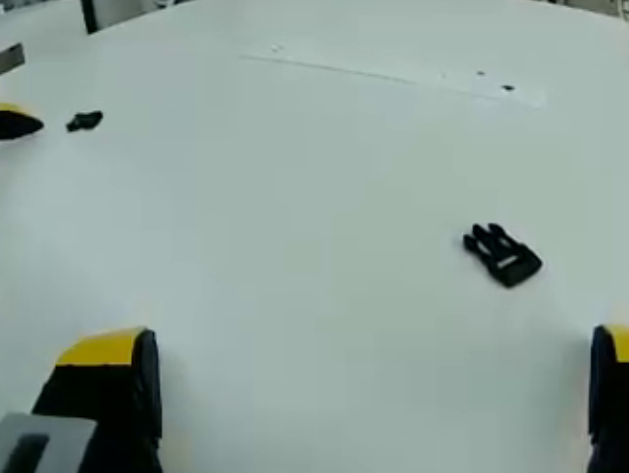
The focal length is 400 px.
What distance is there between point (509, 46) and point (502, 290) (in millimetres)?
324

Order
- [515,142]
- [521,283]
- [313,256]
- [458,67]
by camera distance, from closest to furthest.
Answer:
[521,283]
[313,256]
[515,142]
[458,67]

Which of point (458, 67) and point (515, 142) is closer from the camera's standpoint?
point (515, 142)

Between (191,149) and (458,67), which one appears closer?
(191,149)

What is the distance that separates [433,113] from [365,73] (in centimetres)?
8.7

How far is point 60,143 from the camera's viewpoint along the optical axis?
0.842 feet

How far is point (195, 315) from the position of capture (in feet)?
0.456

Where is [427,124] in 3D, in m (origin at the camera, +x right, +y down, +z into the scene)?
(0.067, -0.066, 0.225)

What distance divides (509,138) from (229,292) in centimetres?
17.3

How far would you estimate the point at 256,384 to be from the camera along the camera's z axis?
0.118 meters

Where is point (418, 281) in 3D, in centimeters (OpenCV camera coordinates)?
(3.7, 1.7, 14.2)

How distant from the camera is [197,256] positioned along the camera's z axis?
16.1 centimetres

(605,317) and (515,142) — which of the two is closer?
(605,317)

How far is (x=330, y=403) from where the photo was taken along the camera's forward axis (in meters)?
0.111

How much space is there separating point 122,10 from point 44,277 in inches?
185.38

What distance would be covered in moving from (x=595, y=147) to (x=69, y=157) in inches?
13.35

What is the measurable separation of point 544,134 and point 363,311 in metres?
0.165

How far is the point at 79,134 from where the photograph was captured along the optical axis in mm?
264

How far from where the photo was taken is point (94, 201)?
0.645ft

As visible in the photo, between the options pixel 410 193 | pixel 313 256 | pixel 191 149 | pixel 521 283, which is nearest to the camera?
pixel 521 283

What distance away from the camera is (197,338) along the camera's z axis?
0.432 feet

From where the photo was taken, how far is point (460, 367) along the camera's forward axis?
0.114 meters

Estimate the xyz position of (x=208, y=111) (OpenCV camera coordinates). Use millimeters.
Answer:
(-76, -85, 266)
